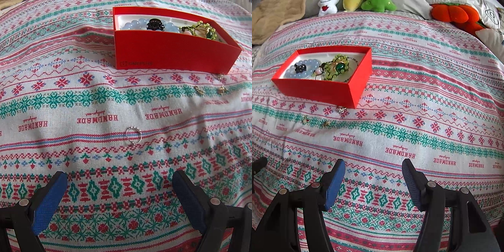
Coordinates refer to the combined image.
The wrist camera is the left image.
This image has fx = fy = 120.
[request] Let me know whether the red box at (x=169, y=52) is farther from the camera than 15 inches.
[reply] No
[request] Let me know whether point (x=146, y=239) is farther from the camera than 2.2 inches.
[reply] Yes
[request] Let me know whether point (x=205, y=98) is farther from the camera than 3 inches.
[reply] Yes
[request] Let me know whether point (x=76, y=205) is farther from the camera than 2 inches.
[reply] Yes
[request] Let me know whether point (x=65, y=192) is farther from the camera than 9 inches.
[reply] No
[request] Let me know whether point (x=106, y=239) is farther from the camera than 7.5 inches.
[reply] No
